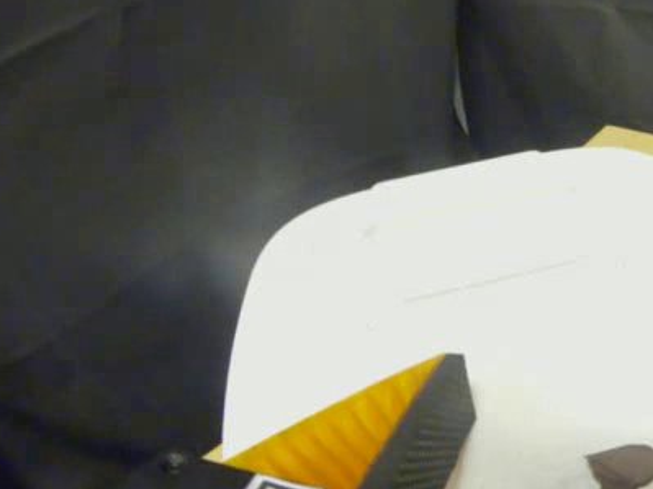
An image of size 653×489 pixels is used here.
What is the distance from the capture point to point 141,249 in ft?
2.796

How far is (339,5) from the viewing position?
76.6 cm

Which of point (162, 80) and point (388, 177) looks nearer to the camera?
point (162, 80)

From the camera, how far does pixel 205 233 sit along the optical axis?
0.884m

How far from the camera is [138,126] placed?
75.9 centimetres

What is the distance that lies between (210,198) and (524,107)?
602mm

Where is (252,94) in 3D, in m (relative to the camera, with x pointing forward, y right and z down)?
(0.798, -0.129, -0.253)

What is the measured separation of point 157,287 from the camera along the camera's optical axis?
0.893m

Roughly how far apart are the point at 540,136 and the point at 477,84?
176 mm

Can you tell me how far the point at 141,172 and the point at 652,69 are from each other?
0.824 m

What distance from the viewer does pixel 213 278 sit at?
928 millimetres

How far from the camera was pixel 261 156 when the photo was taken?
2.804ft

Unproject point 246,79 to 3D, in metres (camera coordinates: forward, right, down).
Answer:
(0.783, -0.141, -0.273)

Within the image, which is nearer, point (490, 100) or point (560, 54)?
point (560, 54)

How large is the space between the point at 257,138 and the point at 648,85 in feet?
2.097

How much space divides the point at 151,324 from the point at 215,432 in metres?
0.336

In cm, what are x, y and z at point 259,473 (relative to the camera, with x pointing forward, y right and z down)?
(10.7, -2.1, 5.6)

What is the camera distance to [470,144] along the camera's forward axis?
3.405ft

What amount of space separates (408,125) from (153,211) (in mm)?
489

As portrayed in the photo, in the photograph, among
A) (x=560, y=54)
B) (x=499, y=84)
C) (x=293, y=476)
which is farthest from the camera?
(x=499, y=84)

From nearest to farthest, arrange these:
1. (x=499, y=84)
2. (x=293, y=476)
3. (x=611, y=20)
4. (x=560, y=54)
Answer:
(x=293, y=476) < (x=611, y=20) < (x=560, y=54) < (x=499, y=84)

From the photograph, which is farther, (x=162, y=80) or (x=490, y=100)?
(x=490, y=100)

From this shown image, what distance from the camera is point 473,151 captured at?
104.6cm
